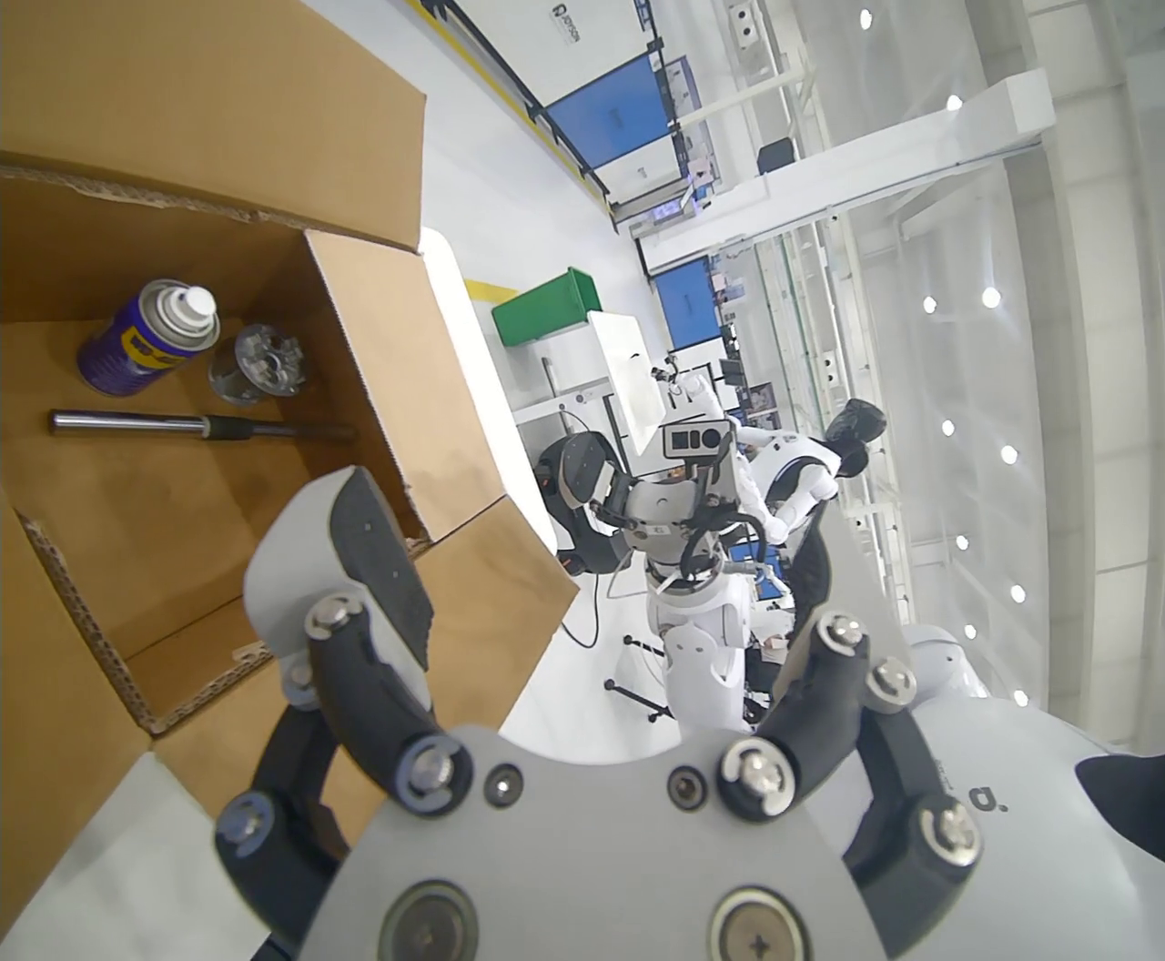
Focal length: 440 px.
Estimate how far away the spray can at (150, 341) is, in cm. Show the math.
Actual span ≈ 4.1 cm
Opposite edges: (126, 303), (169, 371)
Span in the image = √((169 − 126)² + (371 − 303)²) = 80 px
Depth = focal length × actual span ÷ span in the image = 440 × 4.1 ÷ 80 = 22.5 cm
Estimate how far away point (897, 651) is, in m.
0.078
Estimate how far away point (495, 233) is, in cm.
240.4
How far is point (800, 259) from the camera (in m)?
5.573
